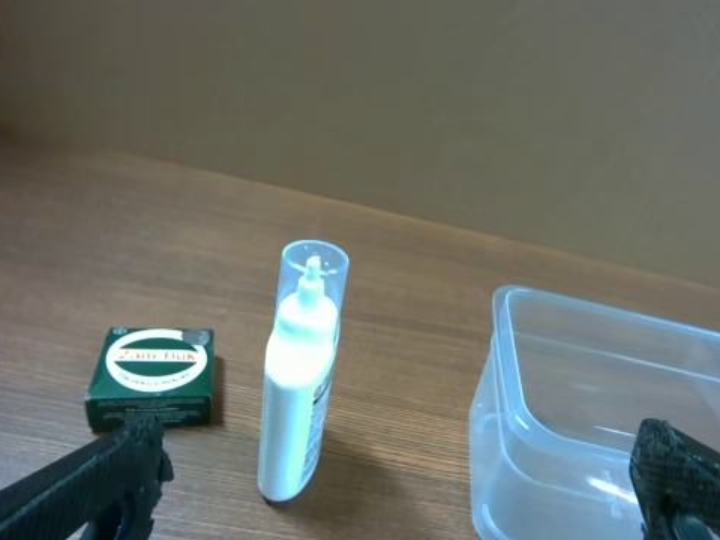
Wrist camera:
**Question:** Which is closer to the gripper's jaws: the green box at pixel column 152, row 381, or the container at pixel column 596, row 368?
**Answer:** the green box

**Question:** What depth does the camera see the bottle at pixel column 302, row 344 at? No need to be exact.
**Answer:** 8 inches

**Question:** In this picture, the bottle at pixel column 302, row 344 is left of the gripper or right?
**Answer:** left

